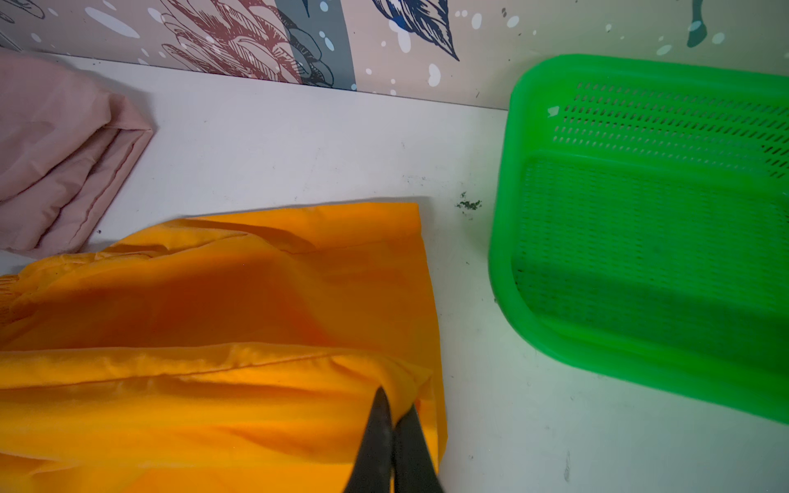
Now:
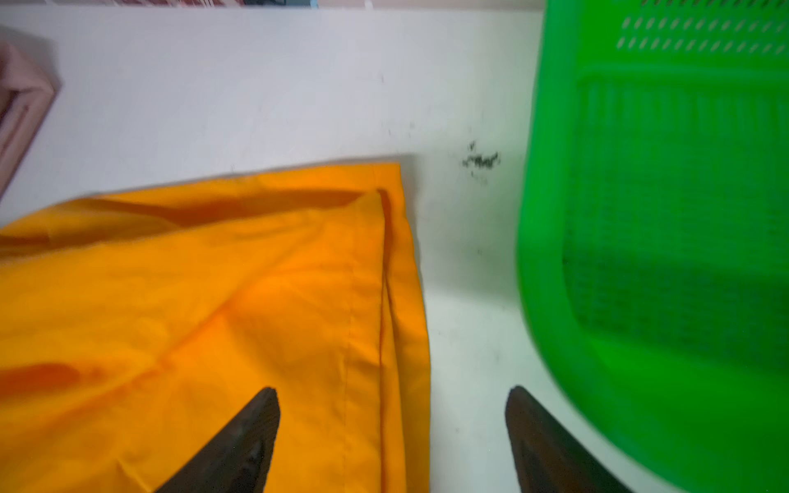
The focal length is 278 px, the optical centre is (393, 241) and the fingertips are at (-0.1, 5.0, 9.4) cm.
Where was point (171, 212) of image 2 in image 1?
[255, 229]
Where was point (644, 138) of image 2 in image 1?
[569, 197]
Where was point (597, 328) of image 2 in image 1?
[540, 312]
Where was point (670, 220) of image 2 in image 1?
[582, 248]
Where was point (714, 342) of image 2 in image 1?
[605, 320]
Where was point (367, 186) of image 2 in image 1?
[395, 217]
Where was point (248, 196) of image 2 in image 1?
[312, 220]
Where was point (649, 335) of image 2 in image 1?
[569, 317]
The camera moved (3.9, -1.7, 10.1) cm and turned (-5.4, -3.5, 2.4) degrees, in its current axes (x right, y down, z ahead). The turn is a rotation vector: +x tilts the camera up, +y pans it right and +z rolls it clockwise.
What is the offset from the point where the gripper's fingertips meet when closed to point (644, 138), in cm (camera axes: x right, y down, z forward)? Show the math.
In image 1: (569, 197)
Lens distortion: small
Without the rotation = (569, 197) rotated by (5.4, 3.5, -2.4) degrees = (595, 159)
Shift in x = 595 - 644 = -49 px
Pixels from centre = 595 - 393 = 202 px
Depth = (focal length · move right - pixels from centre · move ahead) / shift = (278 · 3.9 - 202 · 10.1) / (-49) = (1084.2 - 2040.2) / (-49) = -956 / (-49) = 19.5 cm
Right of the camera ≈ 17.7 cm
Down from the camera ≈ -6.9 cm
Offset = (right, down, depth) - fingertips = (17.7, -6.9, 19.5) - (-0.1, 5.0, 9.4) = (17.8, -11.9, 10.1) cm
Would the fingertips close on that exact spot? no
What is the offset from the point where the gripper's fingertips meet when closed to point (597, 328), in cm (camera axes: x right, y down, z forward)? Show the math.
In image 1: (540, 312)
Lens distortion: small
Without the rotation = (540, 312) rotated by (5.4, 3.5, -2.4) degrees = (562, 280)
Shift in y = 280 - 328 = -48 px
Pixels from centre = 280 - 241 = 39 px
Depth = (focal length · move down - pixels from centre · move ahead) / shift = (278 · (-1.7) - 39 · 10.1) / (-48) = (-472.6 - 393.9) / (-48) = -866.5 / (-48) = 18.1 cm
Right of the camera ≈ 13.4 cm
Down from the camera ≈ 5.3 cm
Offset = (right, down, depth) - fingertips = (13.4, 5.3, 18.1) - (-0.1, 5.0, 9.4) = (13.5, 0.3, 8.7) cm
Would the fingertips close on that exact spot? no
